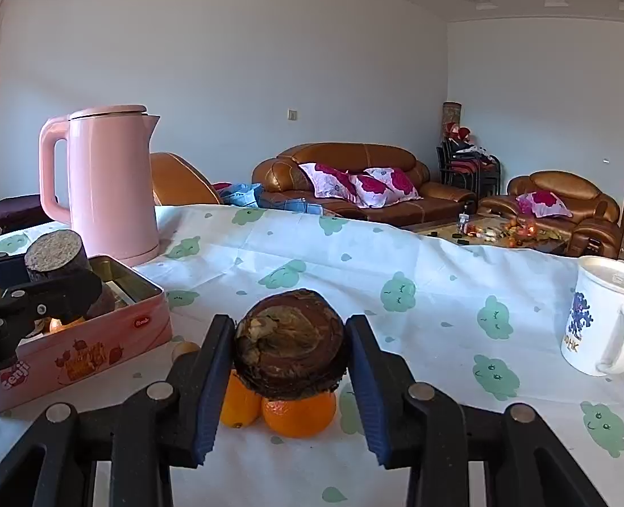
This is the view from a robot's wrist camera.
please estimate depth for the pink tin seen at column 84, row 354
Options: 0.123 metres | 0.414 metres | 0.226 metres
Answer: 0.226 metres
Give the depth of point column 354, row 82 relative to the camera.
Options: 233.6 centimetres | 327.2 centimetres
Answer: 327.2 centimetres
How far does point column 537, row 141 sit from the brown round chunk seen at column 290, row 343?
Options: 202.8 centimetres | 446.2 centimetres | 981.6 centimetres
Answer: 446.2 centimetres
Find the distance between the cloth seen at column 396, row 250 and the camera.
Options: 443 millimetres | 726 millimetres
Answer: 443 millimetres
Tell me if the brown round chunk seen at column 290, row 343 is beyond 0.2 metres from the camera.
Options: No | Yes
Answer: No
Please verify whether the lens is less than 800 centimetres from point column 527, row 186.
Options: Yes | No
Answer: Yes
